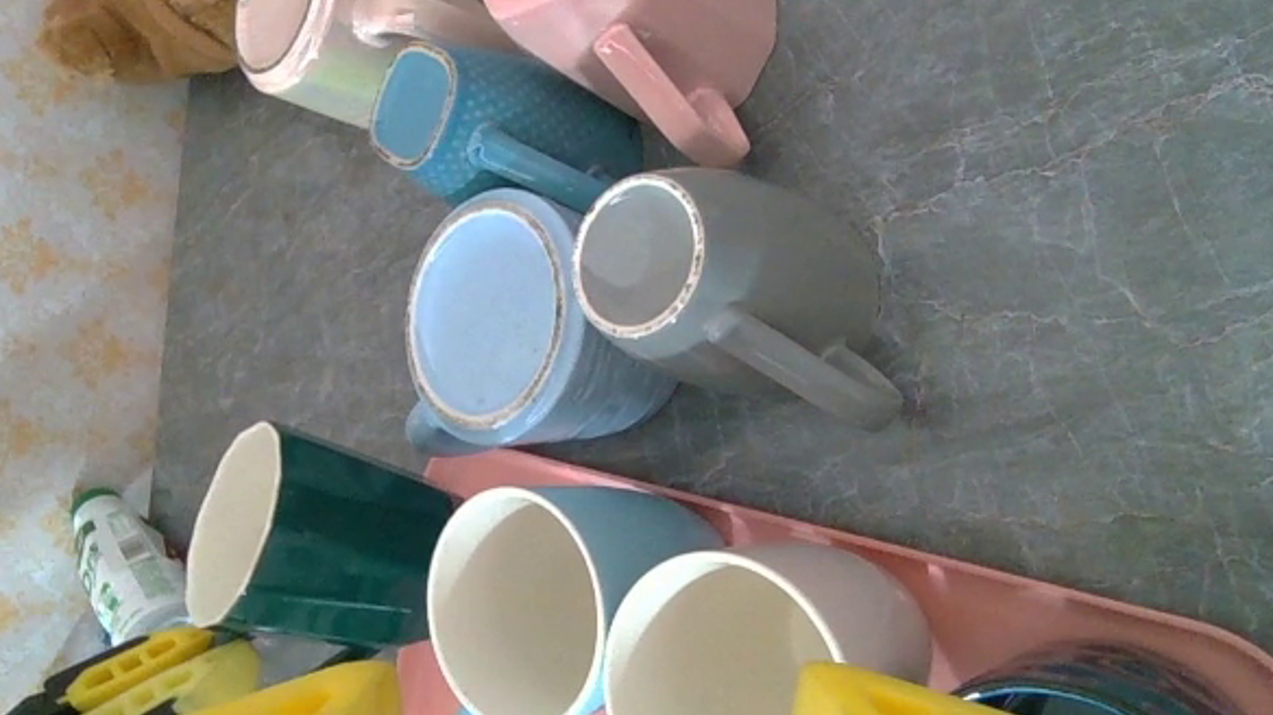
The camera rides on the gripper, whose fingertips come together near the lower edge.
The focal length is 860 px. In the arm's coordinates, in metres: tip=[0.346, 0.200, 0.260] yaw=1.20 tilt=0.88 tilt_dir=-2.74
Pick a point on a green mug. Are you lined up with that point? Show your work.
Green mug: at (312, 546)
Where the gripper would land if lowered straight down: (1077, 561)
Gap right in the image ≈ -0.229 m
Gap up in the image ≈ 0.003 m
Image right, in the arm's axes = (cos(yaw), sin(yaw)) = (cos(1.20), sin(1.20)) = (0.362, 0.932)
Image up, in the arm's axes = (-sin(yaw), cos(yaw)) = (-0.932, 0.362)
Move = gap right × image right + gap up × image up = -0.229 × (0.362, 0.932) + 0.003 × (-0.932, 0.362) = (-0.086, -0.212) m
Target = tip + move = (0.346, 0.200) + (-0.086, -0.212) = (0.260, -0.012) m
Distance to move = √((-0.086)² + (-0.212)²) = 0.229 m
Lined up (within 0.02 m)? 0.229 ≥ 0.02, so no
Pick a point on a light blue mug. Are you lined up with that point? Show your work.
Light blue mug: at (471, 120)
Where the gripper would land if lowered straight down: (1077, 561)
Gap right in the image ≈ -0.181 m
Gap up in the image ≈ 0.168 m
Image right, in the arm's axes = (cos(yaw), sin(yaw)) = (cos(1.20), sin(1.20)) = (0.362, 0.932)
Image up, in the arm's axes = (-sin(yaw), cos(yaw)) = (-0.932, 0.362)
Move = gap right × image right + gap up × image up = -0.181 × (0.362, 0.932) + 0.168 × (-0.932, 0.362) = (-0.222, -0.108) m
Target = tip + move = (0.346, 0.200) + (-0.222, -0.108) = (0.124, 0.092) m
Distance to move = √((-0.222)² + (-0.108)²) = 0.247 m
Lined up (within 0.02 m)? 0.247 ≥ 0.02, so no
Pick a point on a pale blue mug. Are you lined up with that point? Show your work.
Pale blue mug: at (535, 567)
Where the gripper would land if lowered straight down: (1077, 561)
Gap right in the image ≈ -0.163 m
Gap up in the image ≈ -0.004 m
Image right, in the arm's axes = (cos(yaw), sin(yaw)) = (cos(1.20), sin(1.20)) = (0.362, 0.932)
Image up, in the arm's axes = (-sin(yaw), cos(yaw)) = (-0.932, 0.362)
Move = gap right × image right + gap up × image up = -0.163 × (0.362, 0.932) + (-0.004) × (-0.932, 0.362) = (-0.055, -0.153) m
Target = tip + move = (0.346, 0.200) + (-0.055, -0.153) = (0.291, 0.047) m
Distance to move = √((-0.055)² + (-0.153)²) = 0.163 m
Lined up (within 0.02 m)? 0.163 ≥ 0.02, so no
